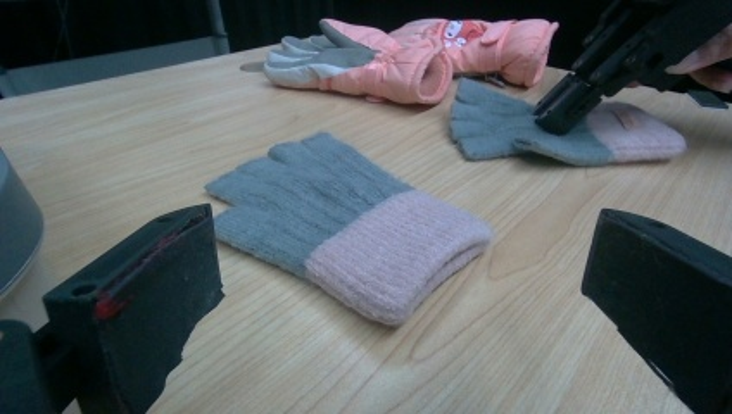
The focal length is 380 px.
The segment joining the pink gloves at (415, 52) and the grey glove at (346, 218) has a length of 21 cm.
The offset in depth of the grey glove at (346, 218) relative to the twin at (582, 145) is -7 cm.
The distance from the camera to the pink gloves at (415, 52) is 34 cm.
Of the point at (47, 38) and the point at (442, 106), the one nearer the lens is the point at (442, 106).
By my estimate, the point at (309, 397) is 13 cm from the camera.
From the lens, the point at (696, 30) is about 22 cm away.
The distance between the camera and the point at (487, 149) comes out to 27 cm.
